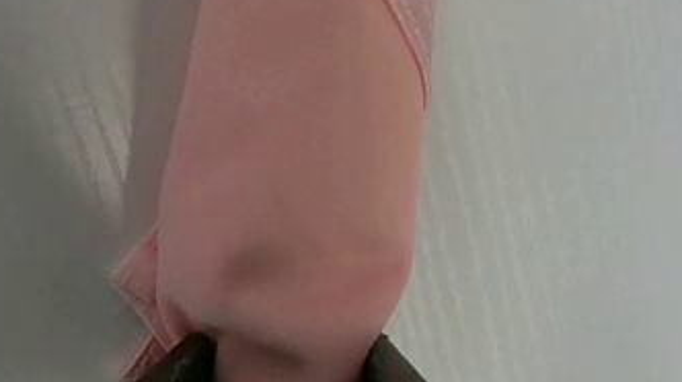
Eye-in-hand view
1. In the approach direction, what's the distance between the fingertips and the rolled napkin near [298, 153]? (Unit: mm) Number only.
7
